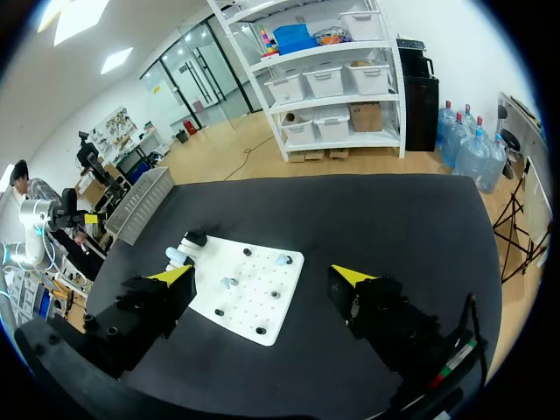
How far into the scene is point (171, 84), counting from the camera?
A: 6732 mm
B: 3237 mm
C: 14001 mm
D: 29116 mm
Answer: B
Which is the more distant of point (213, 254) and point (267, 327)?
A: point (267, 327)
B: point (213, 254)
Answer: B
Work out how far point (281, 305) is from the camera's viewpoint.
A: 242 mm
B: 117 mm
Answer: A
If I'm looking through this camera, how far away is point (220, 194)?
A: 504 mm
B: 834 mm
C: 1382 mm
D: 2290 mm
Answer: A
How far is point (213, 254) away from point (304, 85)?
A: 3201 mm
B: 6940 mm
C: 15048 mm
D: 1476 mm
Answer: D
